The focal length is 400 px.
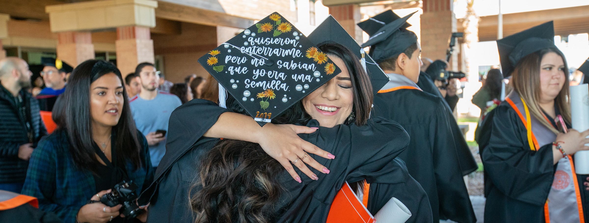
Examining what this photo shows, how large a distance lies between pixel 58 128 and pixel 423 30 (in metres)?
5.83

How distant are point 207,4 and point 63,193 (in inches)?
438

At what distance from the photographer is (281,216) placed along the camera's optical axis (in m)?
1.37

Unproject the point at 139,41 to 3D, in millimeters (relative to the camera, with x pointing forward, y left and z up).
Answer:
(9438, 3644, 1653)

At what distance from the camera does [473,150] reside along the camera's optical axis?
30.2ft

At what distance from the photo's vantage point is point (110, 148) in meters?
2.52

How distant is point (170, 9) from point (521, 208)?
37.2 feet

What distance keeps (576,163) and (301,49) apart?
6.61 ft

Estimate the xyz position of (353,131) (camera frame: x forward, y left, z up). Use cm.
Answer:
(141, -21, -7)

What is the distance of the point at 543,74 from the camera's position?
2.52 metres

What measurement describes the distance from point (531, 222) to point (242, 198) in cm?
200

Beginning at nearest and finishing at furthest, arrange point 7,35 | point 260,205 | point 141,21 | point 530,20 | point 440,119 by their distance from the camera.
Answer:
1. point 260,205
2. point 440,119
3. point 141,21
4. point 7,35
5. point 530,20

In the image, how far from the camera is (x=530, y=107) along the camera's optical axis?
2.53 m

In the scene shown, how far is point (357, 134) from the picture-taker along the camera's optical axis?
1.39m

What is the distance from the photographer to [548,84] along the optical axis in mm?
2502

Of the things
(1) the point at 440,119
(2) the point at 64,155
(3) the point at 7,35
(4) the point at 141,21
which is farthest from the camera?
(3) the point at 7,35

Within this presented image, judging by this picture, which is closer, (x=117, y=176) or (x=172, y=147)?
(x=172, y=147)

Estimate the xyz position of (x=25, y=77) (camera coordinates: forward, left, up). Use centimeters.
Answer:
(405, 271, 34)

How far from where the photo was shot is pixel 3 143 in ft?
11.1

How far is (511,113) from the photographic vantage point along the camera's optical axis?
8.39 ft

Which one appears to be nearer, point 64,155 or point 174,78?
point 64,155

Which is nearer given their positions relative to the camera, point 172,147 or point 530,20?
point 172,147

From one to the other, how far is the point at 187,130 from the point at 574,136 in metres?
2.19
